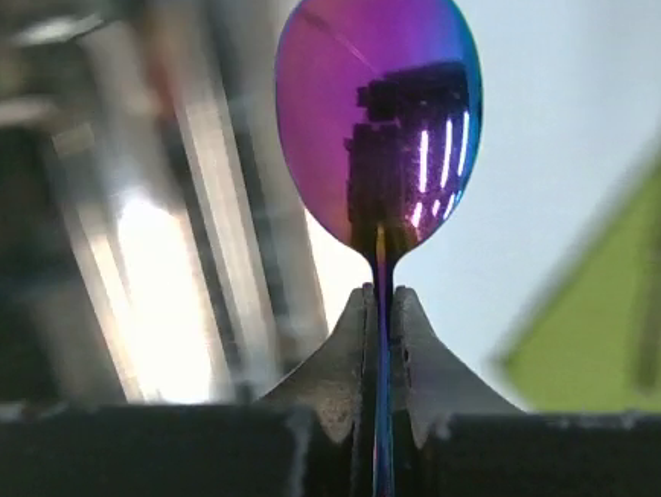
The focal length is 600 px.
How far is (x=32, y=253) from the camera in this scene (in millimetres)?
202

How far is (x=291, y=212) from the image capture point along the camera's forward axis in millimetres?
234

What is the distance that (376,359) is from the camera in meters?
0.10

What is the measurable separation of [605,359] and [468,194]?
0.16 metres

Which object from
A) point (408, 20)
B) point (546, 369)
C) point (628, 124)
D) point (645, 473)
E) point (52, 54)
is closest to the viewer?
point (645, 473)

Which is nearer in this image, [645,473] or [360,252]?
[645,473]

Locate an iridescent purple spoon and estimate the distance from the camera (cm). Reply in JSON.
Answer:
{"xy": [381, 105], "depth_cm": 10.8}

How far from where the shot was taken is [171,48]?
7.79 inches

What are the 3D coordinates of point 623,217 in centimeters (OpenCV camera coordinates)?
(16.5, -1.8, 31.8)

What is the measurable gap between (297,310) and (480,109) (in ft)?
0.50

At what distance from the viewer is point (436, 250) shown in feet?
0.89

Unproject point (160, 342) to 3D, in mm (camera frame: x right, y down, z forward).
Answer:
(-63, 35, 230)

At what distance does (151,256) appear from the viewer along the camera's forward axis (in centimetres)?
21.8

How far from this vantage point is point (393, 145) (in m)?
0.11

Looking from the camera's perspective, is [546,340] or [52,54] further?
[546,340]

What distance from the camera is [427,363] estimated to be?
0.312ft

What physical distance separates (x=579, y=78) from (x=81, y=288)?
23.5 cm

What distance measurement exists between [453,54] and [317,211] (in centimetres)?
3.9
